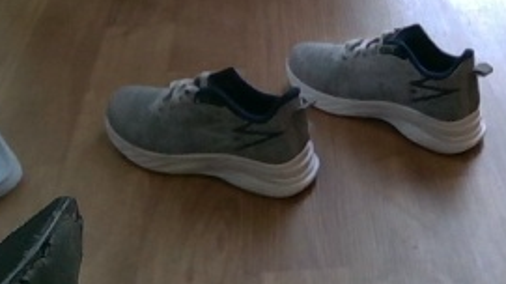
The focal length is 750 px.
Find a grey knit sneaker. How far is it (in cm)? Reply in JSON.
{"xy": [394, 77], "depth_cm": 83.7}
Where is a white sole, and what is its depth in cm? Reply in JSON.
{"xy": [275, 180], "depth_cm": 77.0}
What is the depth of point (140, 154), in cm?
78.9
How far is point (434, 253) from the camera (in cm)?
72.7
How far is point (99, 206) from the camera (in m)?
0.780
